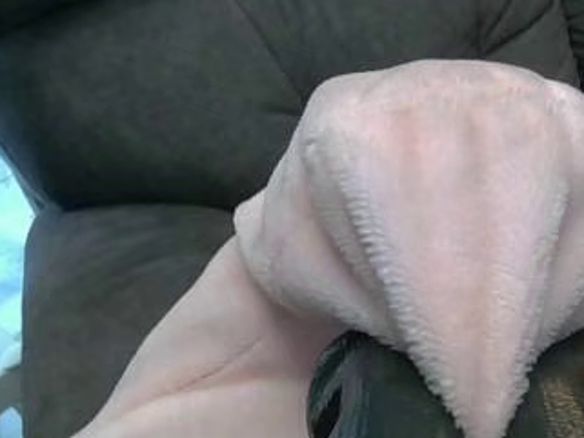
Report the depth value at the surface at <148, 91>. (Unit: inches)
30.9 in
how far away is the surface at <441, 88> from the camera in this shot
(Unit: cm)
9.4 cm
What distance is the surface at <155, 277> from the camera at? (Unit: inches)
26.2 in
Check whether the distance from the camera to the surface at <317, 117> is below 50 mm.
Nope
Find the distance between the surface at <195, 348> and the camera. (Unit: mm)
132 mm
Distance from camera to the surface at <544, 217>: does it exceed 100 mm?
Nope
